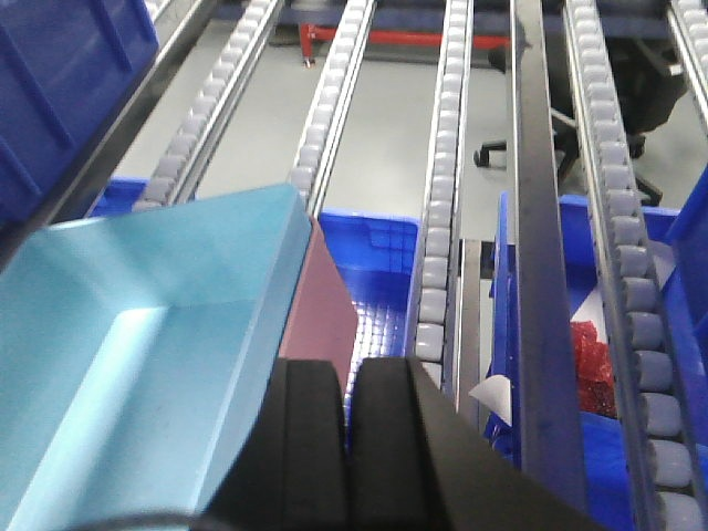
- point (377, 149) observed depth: 213.9cm
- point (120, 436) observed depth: 40.1cm
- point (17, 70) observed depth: 48.9cm
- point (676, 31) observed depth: 77.4cm
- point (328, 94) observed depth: 69.3cm
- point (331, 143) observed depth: 63.6cm
